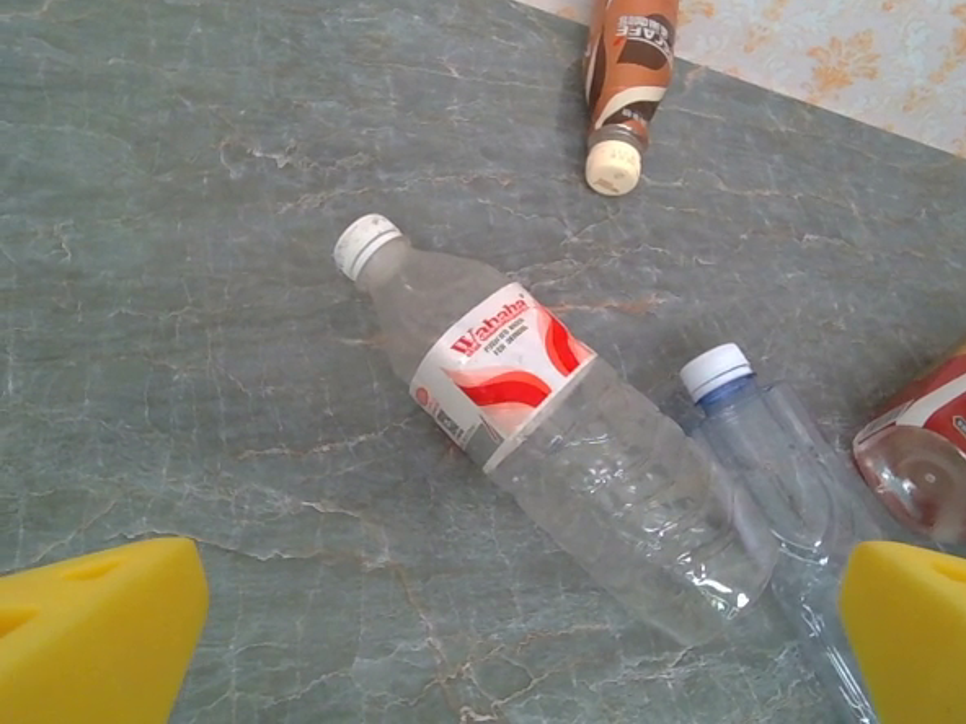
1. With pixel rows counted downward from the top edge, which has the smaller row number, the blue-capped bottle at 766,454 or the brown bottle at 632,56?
the brown bottle
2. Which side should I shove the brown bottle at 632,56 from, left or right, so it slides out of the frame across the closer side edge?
left
